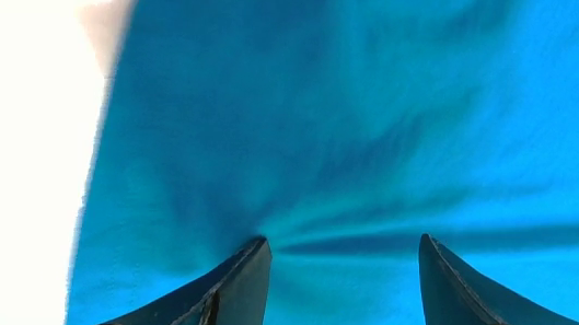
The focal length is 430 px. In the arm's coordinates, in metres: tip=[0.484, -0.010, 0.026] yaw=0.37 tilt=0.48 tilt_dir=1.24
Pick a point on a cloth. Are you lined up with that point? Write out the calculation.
Cloth: pixel (428, 94)
Going straight down, the gripper lands at: (332, 231)
Offset right in the image ≈ 0.034 m
Offset up in the image ≈ 0.048 m
Image right, in the arm's axes = (cos(yaw), sin(yaw)) = (cos(0.37), sin(0.37)) = (0.932, 0.362)
Image up, in the arm's axes = (-sin(yaw), cos(yaw)) = (-0.362, 0.932)
Move = offset right × image right + offset up × image up = 0.034 × (0.932, 0.362) + 0.048 × (-0.362, 0.932) = (0.014, 0.057) m
Goal = tip + move = (0.484, -0.010) + (0.014, 0.057) = (0.498, 0.047) m
Distance to move = √(0.014² + 0.057²) = 0.059 m
Lined up (within 0.02 m)? 0.059 ≥ 0.02, so no
